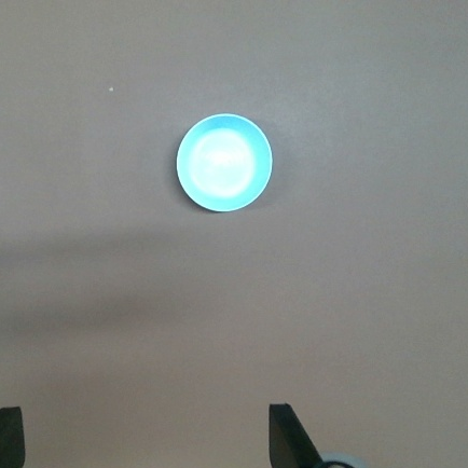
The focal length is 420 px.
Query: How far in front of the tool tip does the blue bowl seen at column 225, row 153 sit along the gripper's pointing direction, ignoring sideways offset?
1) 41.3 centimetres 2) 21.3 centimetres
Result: 1
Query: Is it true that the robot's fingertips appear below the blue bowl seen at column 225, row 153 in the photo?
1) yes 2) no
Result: 1
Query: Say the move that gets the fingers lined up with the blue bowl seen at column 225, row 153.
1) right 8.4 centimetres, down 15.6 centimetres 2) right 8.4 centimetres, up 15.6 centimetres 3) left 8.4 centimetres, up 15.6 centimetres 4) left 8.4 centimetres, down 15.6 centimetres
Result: 2
